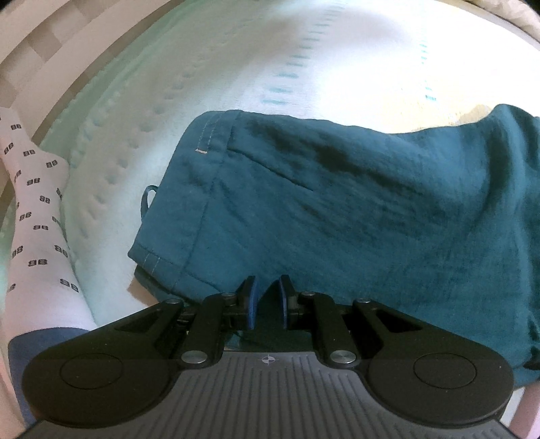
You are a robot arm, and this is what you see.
Give the 3D distance separating the spot at pixel (376, 126) and the spot at pixel (280, 385).
0.206 m.

Estimate the distance from the camera to the spot at pixel (186, 109).
0.255 m.

Taking the spot at pixel (394, 335) as the reference, how far behind it is the spot at pixel (431, 144) in depth?
0.091 m.

Taking 0.08 m as the threshold, is the spot at pixel (376, 126) beyond it from the camera?
Yes.

